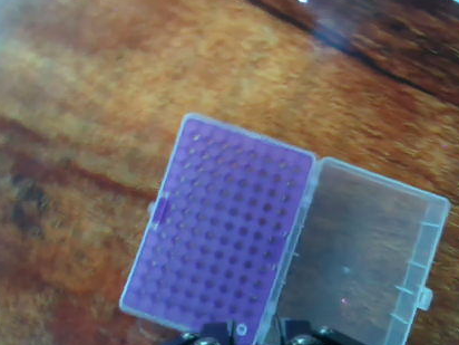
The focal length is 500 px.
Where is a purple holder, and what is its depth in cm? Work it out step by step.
Pixel: (210, 268)
Endpoints: (153, 210), (285, 254)
Apparent span = sqrt((285 - 153)^2 + (254 - 210)^2) = 139 px
Actual span ≈ 7.9 cm
Depth = focal length * actual span / apparent span = 500 * 7.9 / 139 = 28.4 cm
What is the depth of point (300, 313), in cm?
32.0
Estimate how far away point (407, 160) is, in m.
0.324
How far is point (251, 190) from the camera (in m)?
0.282
